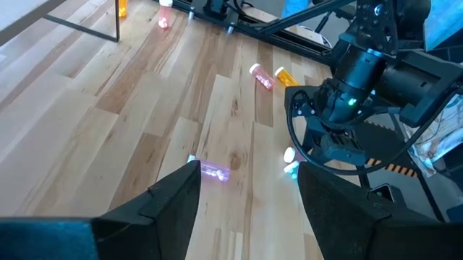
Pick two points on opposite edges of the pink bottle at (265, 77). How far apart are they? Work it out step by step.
Physical span: about 6.5 cm
Opposite edges: (252, 65), (273, 85)
Apparent span = sqrt((273 - 252)^2 + (85 - 65)^2) = 29 px
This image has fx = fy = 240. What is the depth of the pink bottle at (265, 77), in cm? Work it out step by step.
Depth = focal length * physical span / apparent span = 240 * 6.5 / 29 = 53.8 cm
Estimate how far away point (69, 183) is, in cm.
28.6
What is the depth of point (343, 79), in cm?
33.7
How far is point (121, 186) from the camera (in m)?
0.304
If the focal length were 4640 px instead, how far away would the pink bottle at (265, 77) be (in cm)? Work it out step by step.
Depth = focal length * physical span / apparent span = 4640 * 6.5 / 29 = 1040.0 cm
